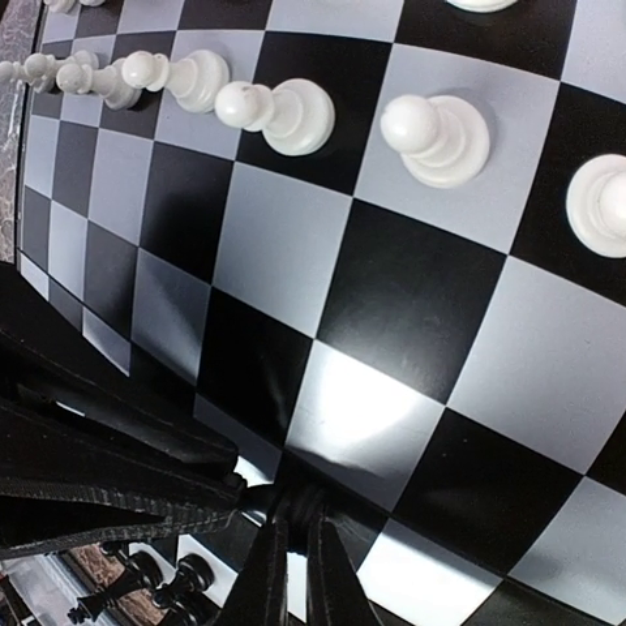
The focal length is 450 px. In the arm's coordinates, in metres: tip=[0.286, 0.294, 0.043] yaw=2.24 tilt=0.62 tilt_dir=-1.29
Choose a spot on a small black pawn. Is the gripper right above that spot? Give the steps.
Small black pawn: at (141, 574)
Going straight down, the gripper lands at: (297, 540)
Offset right in the picture ≈ -0.089 m
Offset up in the picture ≈ -0.077 m
Picture right, in the arm's axes = (cos(yaw), sin(yaw)) = (cos(2.24), sin(2.24)) = (-0.620, 0.784)
Picture up, in the arm's axes = (-sin(yaw), cos(yaw)) = (-0.784, -0.620)
Move = offset right × picture right + offset up × picture up = -0.089 × (-0.620, 0.784) + (-0.077) × (-0.784, -0.620) = (0.116, -0.022) m
Target = tip + move = (0.286, 0.294) + (0.116, -0.022) = (0.402, 0.272) m
Length of the move = √(0.116² + (-0.022)²) = 0.118 m
Lined up (within 0.02 m)? 0.118 ≥ 0.02, so no
